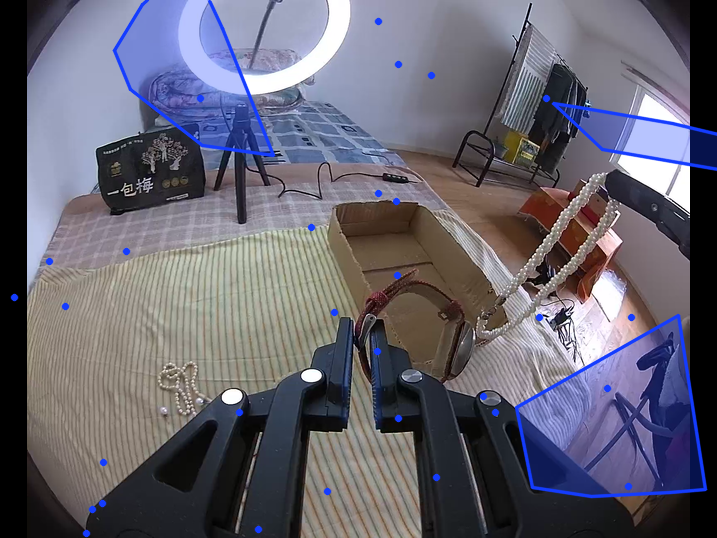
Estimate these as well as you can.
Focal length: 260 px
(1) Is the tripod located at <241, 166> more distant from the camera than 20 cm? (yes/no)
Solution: yes
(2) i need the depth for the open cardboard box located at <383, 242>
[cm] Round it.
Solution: 43
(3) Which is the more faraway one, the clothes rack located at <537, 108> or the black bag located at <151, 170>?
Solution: clothes rack
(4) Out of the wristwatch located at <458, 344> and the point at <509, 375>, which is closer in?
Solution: wristwatch located at <458, 344>
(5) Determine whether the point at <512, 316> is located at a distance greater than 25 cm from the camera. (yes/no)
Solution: yes
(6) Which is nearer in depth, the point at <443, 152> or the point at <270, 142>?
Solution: point at <270, 142>
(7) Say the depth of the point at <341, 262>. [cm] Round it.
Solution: 35
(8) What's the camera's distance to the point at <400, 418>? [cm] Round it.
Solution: 7
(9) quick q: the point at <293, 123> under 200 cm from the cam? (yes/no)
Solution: yes
